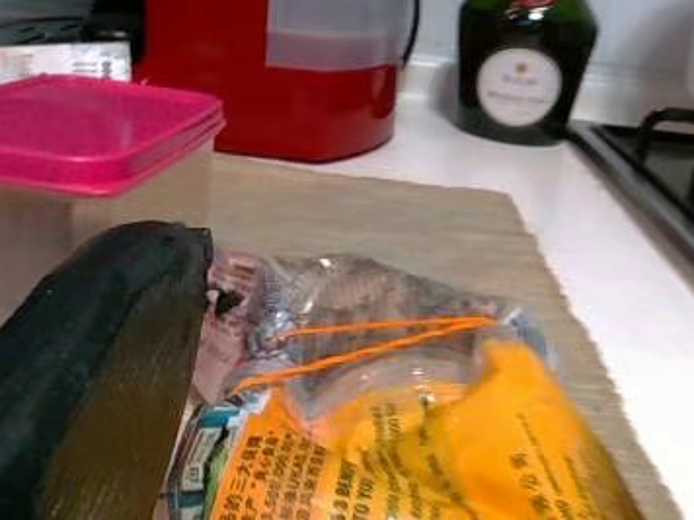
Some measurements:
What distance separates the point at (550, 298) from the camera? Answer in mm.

298 millimetres

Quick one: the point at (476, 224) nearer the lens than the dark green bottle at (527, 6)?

Yes

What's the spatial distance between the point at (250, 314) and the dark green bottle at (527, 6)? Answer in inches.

15.4 inches

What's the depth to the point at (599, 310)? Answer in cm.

29.5 centimetres

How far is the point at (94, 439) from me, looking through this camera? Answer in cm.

6.9 centimetres

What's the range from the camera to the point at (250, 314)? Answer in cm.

17.7 centimetres

